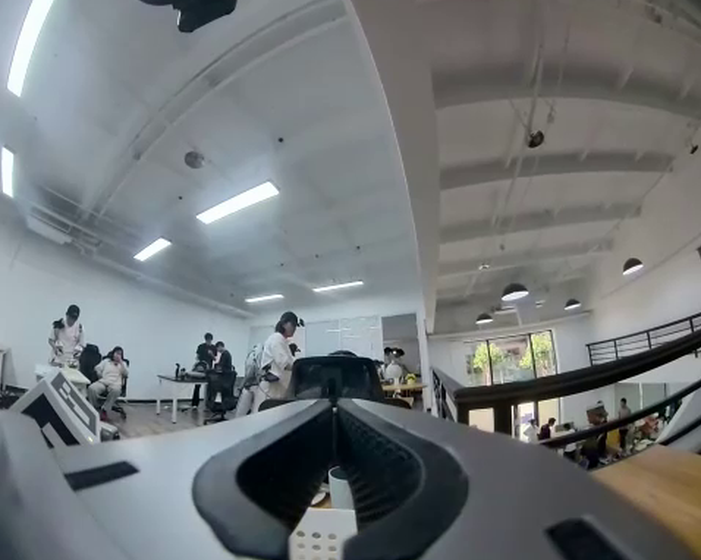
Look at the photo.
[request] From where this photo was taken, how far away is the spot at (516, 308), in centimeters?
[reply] 573.6 centimeters
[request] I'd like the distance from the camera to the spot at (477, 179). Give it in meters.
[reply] 3.058 meters
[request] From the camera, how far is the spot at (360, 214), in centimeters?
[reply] 391.4 centimeters
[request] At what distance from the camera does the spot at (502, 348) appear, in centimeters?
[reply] 546.6 centimeters
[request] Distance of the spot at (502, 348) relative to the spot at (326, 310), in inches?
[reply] 200.4 inches
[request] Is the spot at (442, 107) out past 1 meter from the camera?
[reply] yes
